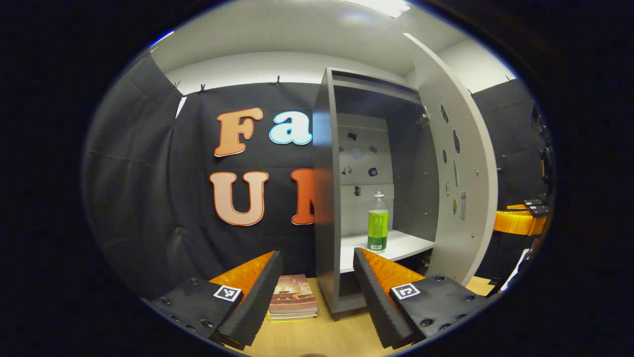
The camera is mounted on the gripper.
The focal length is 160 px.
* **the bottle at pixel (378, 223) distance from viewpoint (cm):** 41.0
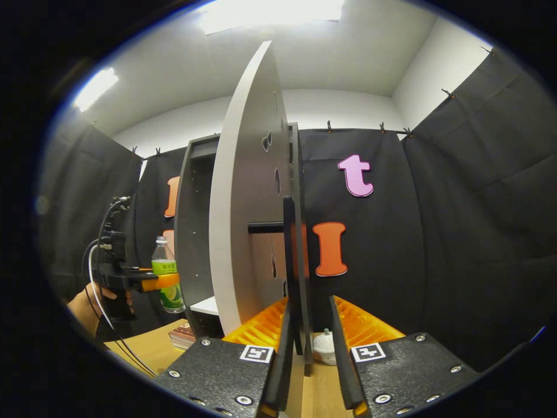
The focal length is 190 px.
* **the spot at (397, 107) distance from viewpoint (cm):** 167.4
